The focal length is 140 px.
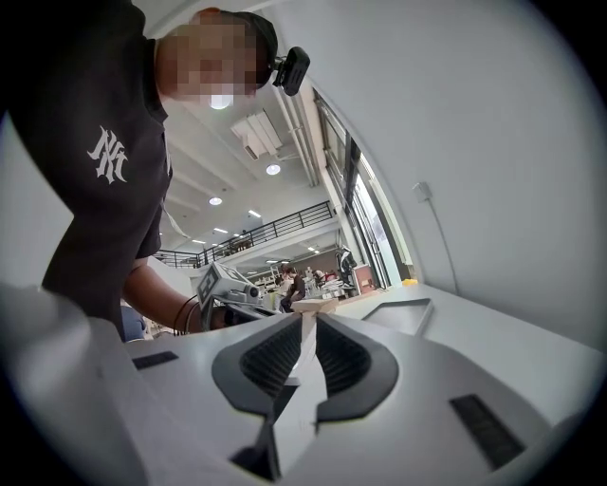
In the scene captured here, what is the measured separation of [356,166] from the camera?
2.15m

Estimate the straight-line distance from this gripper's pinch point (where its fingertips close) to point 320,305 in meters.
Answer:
0.81

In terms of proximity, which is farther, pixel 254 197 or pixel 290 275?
pixel 254 197

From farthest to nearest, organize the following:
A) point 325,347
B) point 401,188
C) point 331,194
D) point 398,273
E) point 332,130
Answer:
point 331,194
point 332,130
point 398,273
point 401,188
point 325,347

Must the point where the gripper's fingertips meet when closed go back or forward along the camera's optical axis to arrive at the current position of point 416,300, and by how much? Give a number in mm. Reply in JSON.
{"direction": "forward", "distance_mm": 417}

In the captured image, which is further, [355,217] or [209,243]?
[209,243]

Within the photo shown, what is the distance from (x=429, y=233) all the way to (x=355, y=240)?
3701 millimetres

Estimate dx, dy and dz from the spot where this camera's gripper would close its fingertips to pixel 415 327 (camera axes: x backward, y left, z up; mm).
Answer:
(-266, -386, -245)

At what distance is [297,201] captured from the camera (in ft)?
18.84

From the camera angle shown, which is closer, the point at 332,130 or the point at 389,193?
the point at 389,193

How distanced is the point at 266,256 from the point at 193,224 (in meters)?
4.20

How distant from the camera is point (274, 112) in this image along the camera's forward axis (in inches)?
123.14

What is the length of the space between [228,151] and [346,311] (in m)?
5.43

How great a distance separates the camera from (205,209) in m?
5.87

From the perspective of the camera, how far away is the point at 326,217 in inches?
213.98

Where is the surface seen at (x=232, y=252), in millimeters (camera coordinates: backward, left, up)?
(-6106, 3380, -477)

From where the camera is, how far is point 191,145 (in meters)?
3.16

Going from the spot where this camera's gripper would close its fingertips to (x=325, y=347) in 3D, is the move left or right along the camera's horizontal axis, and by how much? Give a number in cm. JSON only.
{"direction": "right", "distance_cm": 2.0}

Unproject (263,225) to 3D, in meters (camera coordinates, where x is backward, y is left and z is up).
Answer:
(-5.846, 1.822, 0.689)

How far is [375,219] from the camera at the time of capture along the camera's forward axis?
235.4 centimetres

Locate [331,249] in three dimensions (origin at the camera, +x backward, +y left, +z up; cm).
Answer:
(-566.5, -102.2, -30.3)

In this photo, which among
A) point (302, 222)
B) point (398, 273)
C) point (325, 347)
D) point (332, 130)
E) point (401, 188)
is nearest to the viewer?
point (325, 347)

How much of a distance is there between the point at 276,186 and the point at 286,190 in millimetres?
485

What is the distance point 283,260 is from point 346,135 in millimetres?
5084

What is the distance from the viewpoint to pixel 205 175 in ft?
14.43

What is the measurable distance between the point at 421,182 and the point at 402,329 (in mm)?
694

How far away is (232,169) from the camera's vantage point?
15.213 ft
